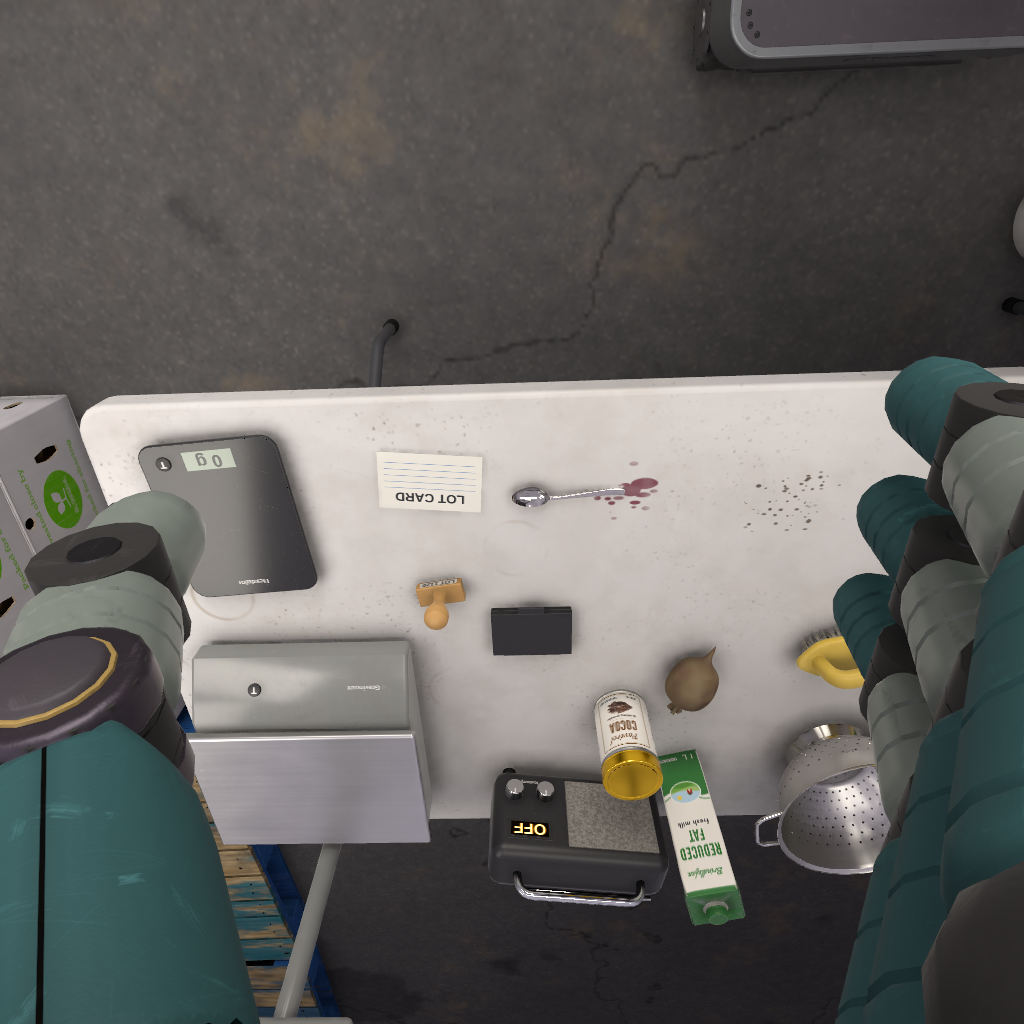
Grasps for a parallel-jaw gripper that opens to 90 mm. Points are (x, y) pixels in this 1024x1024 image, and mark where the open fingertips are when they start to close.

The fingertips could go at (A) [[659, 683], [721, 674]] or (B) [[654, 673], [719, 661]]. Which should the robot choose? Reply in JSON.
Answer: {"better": "A", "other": "slips"}

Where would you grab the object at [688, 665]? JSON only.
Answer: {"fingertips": [[659, 689], [722, 674]]}

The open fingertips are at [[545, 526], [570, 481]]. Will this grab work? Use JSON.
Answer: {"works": false, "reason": "slips"}

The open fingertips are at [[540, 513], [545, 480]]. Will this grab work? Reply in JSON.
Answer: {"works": true}

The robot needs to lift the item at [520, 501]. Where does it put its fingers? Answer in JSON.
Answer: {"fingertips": [[503, 488], [556, 505]]}

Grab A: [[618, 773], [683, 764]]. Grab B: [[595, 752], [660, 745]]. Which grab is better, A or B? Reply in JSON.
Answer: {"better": "B", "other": "finger_hits_object"}

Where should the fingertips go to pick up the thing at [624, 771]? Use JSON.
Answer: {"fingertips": [[597, 765], [662, 757]]}

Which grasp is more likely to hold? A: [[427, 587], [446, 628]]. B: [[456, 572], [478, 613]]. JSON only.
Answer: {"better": "A", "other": "misses"}

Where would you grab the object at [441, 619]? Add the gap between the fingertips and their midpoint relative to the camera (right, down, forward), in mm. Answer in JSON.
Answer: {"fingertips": [[414, 611], [462, 606]], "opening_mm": 63, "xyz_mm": [-94, 125, 815]}

